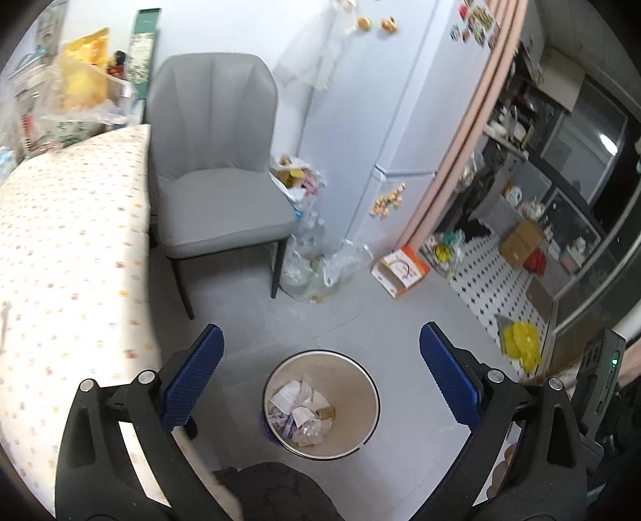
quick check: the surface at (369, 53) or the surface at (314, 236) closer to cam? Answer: surface at (369, 53)
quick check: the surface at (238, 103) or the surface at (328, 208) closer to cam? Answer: surface at (238, 103)
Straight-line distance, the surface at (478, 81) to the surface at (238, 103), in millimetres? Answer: 1012
